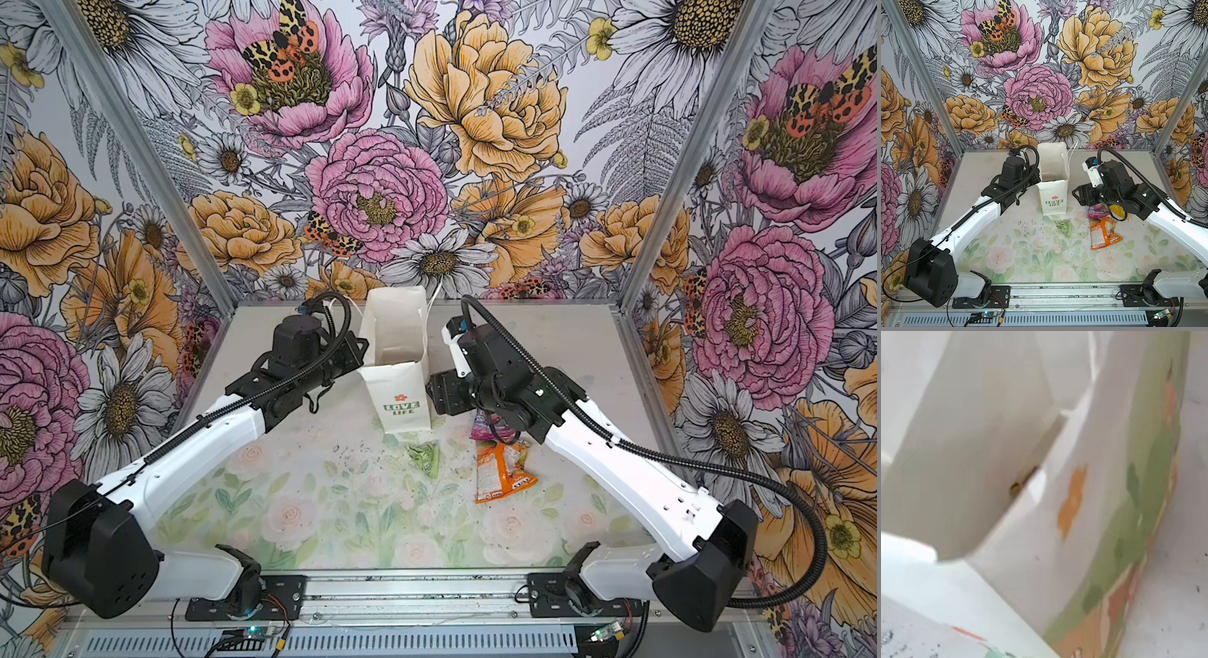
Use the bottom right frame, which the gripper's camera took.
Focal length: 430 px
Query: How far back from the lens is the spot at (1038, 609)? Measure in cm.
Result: Roughly 15.7 cm
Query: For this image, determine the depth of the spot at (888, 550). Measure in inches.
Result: Roughly 5.2 in
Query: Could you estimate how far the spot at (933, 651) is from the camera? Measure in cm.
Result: Roughly 38.2 cm
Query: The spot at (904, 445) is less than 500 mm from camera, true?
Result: Yes
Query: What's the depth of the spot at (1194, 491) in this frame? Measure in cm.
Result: Roughly 40.6 cm
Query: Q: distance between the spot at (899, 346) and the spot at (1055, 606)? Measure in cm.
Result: Roughly 14.3 cm
